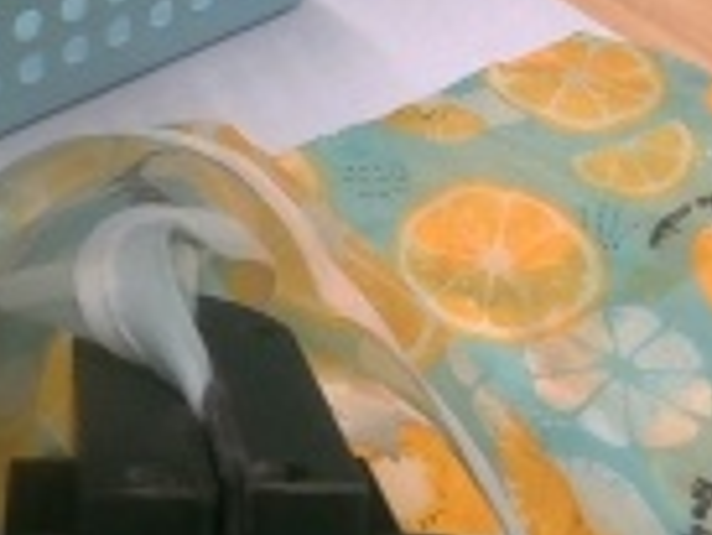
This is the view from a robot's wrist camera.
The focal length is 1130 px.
Question: From where this photo was taken, how far away is the point at (293,496)?
Answer: Seen from the camera, the point at (293,496) lies at a depth of 7.7cm.

Question: How far is the point at (496,54) located from the point at (589,189)?
Answer: The distance separating the point at (496,54) and the point at (589,189) is roughly 6.8cm.

Question: What distance separates the point at (683,122) from the point at (605,210)?
Answer: Straight-line distance, the point at (683,122) to the point at (605,210): 4.1cm.

Question: Which object, the point at (589,189) or the point at (652,449), has more distance to the camera?
Answer: Depth comparison of the point at (589,189) and the point at (652,449): the farther is the point at (589,189).

Question: The point at (96,490) nearer to the lens than the point at (683,122)?
Answer: yes

Question: Range to the point at (496,54)?
Answer: The point at (496,54) sits 37.5cm from the camera.

Question: Straight-line distance, the point at (293,496) to the point at (652,449)?
Answer: The actual distance between the point at (293,496) and the point at (652,449) is close to 21.3cm.

